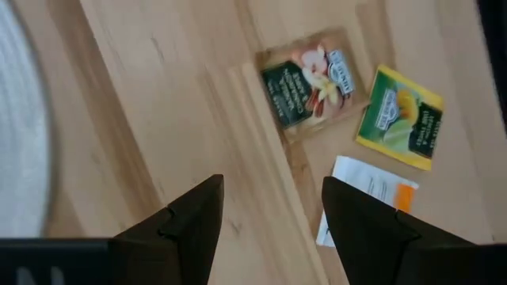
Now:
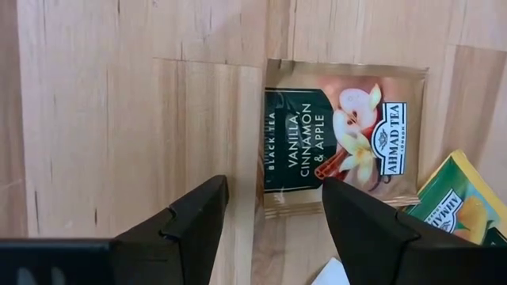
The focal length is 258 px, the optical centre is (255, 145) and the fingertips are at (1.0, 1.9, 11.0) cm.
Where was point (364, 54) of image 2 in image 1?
[305, 31]
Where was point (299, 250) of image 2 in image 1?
[315, 158]
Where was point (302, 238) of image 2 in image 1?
[314, 151]
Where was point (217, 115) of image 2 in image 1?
[239, 100]
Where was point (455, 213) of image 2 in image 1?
[394, 101]
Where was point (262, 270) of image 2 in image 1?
[300, 178]
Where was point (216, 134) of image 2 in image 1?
[243, 109]
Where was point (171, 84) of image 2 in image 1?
[207, 88]
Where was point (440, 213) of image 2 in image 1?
[386, 105]
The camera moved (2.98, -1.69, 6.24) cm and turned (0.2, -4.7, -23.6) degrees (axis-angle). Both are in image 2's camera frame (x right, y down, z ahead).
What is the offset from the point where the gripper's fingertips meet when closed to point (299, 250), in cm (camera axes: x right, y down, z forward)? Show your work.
In image 1: (315, 158)
Lens distortion: small
With the camera's turn undone = (315, 158) rotated by (-0.2, 4.7, 23.6) degrees = (326, 187)
Disparity in y = 187 - 250 = -63 px
Pixels from centre = 187 - 145 = 42 px
Depth = (focal length * move down - pixels from centre * move ahead) / disparity = (258 * (-1.69) - 42 * 6.24) / (-63) = (-436.02 - 262.08) / (-63) = -698.1 / (-63) = 11.1 cm
Right of the camera = (x - centre x) * depth / focal length = (299 - 255) * 11.1 / 258 = 1.9 cm
Down from the camera = (y - centre y) * depth / focal length = (250 - 145) * 11.1 / 258 = 4.5 cm
Offset = (right, down, depth) - fingertips = (1.9, 4.5, 11.1) - (1.0, 1.9, 11.0) = (0.9, 2.6, 0.1) cm
If I closed now, would that point be between the fingertips? no
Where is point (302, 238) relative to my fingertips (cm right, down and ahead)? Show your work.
In image 1: (314, 151)
Lens distortion: small
With the camera's turn undone = (314, 151) rotated by (-0.2, 4.7, 23.6) degrees = (328, 180)
Disparity in y = 180 - 238 = -58 px
Pixels from centre = 180 - 145 = 35 px
Depth = (focal length * move down - pixels from centre * move ahead) / disparity = (258 * (-1.69) - 35 * 6.24) / (-58) = (-436.02 - 218.4) / (-58) = -654.42 / (-58) = 11.3 cm
Right of the camera = (x - centre x) * depth / focal length = (302 - 255) * 11.3 / 258 = 2.1 cm
Down from the camera = (y - centre y) * depth / focal length = (238 - 145) * 11.3 / 258 = 4.1 cm
Offset = (right, down, depth) - fingertips = (2.1, 4.1, 11.3) - (1.0, 1.9, 11.0) = (1.1, 2.2, 0.3) cm
If I closed now, would that point be between the fingertips? no
